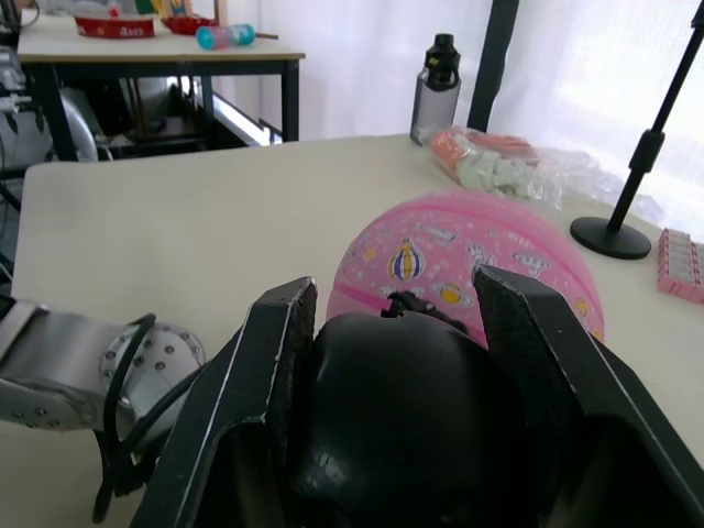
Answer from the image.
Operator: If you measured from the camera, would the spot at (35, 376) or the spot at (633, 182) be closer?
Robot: spot at (35, 376)
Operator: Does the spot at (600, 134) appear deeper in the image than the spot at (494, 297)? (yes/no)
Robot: Yes
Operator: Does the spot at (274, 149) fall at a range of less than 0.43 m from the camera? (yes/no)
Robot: No
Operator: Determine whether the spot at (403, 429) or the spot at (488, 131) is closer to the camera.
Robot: spot at (403, 429)
